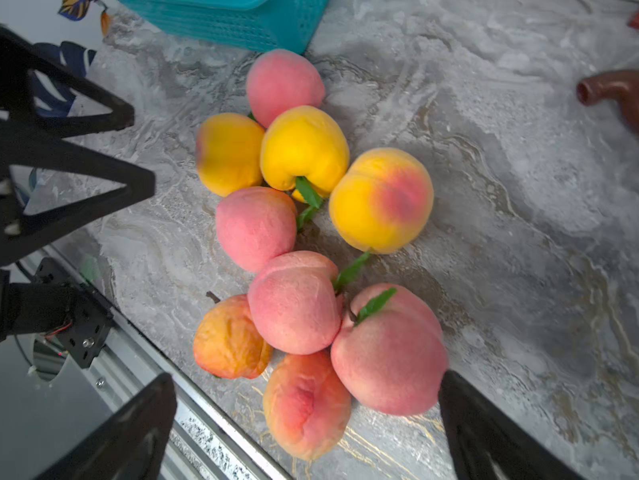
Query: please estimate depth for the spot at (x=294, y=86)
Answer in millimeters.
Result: 249
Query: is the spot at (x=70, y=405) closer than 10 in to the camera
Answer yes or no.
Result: No.
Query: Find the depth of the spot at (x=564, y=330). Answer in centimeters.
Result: 20
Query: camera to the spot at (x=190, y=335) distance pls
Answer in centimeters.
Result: 31
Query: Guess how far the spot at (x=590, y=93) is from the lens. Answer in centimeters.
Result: 21
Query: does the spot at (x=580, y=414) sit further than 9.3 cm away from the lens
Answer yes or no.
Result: Yes.
